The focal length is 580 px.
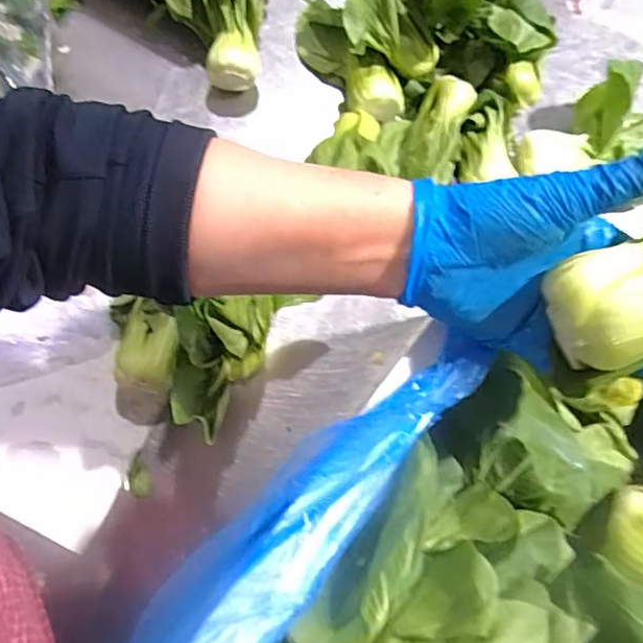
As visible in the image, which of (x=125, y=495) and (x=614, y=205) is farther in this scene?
(x=125, y=495)

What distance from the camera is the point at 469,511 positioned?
34.5 cm

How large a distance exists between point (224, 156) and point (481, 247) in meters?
0.135

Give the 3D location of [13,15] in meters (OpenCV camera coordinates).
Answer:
(-0.343, -0.341, 0.610)

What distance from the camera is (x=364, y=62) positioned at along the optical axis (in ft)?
2.118

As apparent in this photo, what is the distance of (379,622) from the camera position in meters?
0.311

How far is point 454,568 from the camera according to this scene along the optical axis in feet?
1.019

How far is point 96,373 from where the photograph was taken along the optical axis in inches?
23.05

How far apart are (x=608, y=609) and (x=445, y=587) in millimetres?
75

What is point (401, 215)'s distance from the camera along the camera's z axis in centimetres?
29.2

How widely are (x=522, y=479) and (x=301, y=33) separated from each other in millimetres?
579

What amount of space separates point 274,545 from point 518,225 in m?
0.202

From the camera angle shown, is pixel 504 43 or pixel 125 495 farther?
pixel 504 43

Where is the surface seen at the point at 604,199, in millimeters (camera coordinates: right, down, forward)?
(128, -56, 268)

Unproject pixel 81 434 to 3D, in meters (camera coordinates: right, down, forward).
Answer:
(-0.235, 0.109, 0.568)

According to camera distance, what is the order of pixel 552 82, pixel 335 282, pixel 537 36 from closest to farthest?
pixel 335 282 < pixel 537 36 < pixel 552 82

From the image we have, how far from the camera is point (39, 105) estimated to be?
27.5 cm

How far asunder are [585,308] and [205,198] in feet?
0.609

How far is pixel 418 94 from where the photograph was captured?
2.201 ft

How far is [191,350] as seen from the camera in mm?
441

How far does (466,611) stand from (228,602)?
0.116 meters

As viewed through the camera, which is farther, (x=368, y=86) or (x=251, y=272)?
(x=368, y=86)

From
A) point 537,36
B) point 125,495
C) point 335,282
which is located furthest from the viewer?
point 537,36
